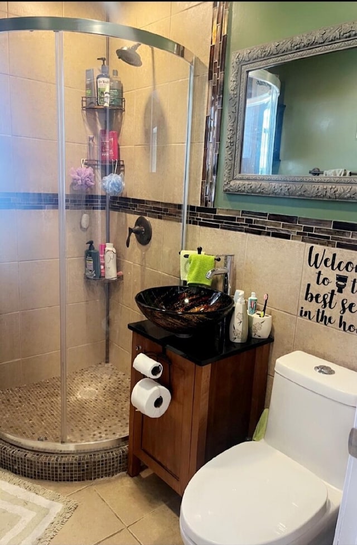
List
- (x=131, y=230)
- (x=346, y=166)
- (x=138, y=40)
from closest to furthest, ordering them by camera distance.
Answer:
(x=346, y=166) → (x=138, y=40) → (x=131, y=230)

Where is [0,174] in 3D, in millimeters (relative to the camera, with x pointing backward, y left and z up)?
(-2182, 993, 545)

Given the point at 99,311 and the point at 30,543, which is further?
the point at 99,311

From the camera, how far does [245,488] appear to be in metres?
1.31

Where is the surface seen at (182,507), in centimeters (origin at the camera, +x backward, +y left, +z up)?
(-126, -1, -75)

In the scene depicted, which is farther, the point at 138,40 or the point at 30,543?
the point at 138,40

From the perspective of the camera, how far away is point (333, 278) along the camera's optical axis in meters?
1.57

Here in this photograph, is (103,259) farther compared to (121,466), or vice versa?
(103,259)

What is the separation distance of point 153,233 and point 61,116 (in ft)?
2.60

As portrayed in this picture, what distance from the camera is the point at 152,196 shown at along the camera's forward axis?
7.44ft

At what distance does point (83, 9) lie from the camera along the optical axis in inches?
96.5

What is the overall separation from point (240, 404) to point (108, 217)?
4.29ft

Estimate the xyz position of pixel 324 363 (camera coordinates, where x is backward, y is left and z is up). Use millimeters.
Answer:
(-1552, -578, -359)

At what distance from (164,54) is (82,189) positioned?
84cm

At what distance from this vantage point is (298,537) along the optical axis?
3.85 ft

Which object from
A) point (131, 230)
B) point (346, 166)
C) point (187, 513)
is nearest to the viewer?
point (187, 513)

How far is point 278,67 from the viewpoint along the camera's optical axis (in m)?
1.66

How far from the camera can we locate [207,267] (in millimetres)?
1971

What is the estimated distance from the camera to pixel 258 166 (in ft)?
5.82

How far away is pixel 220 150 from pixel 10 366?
1.81 meters

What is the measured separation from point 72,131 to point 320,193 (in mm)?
1350

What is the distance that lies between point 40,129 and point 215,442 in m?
1.85

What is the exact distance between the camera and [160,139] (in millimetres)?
2193
